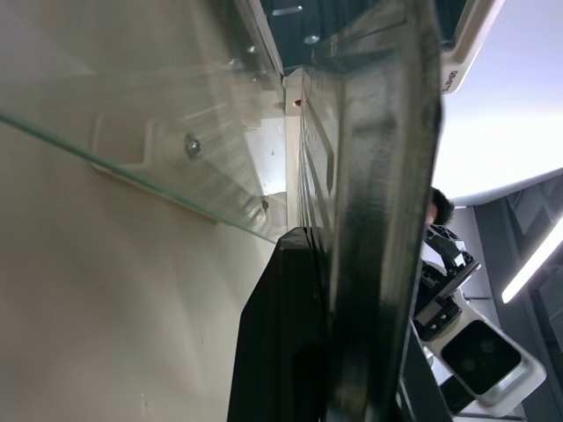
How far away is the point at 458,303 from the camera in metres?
0.242

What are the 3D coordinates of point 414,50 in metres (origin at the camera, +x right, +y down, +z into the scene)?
(0.019, -0.022, 0.048)

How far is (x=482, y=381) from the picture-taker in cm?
22.0

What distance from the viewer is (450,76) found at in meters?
0.346

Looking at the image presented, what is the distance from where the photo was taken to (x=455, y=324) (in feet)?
0.780

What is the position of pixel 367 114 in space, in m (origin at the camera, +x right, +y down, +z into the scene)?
(0.015, -0.017, 0.059)

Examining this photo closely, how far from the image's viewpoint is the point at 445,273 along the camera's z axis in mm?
248

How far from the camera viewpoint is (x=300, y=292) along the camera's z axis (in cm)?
6.5

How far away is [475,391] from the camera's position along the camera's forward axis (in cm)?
22.1

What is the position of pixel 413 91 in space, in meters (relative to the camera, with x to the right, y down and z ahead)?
(0.019, -0.017, 0.048)

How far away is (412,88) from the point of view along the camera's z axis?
4.8 cm

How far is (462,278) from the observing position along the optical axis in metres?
0.241
